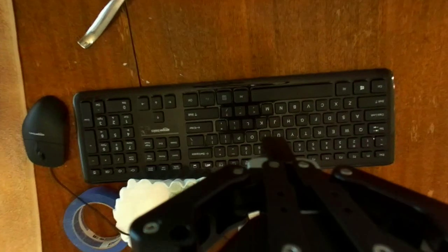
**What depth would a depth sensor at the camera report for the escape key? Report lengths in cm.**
I'd say 36.1 cm.

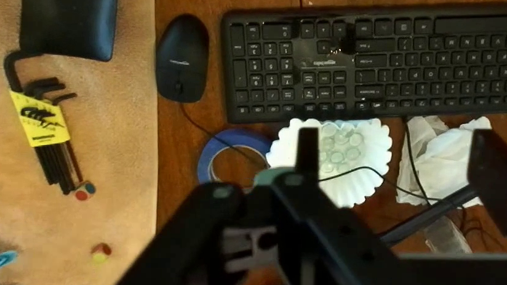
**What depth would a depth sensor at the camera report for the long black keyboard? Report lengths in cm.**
I'd say 54.9 cm.

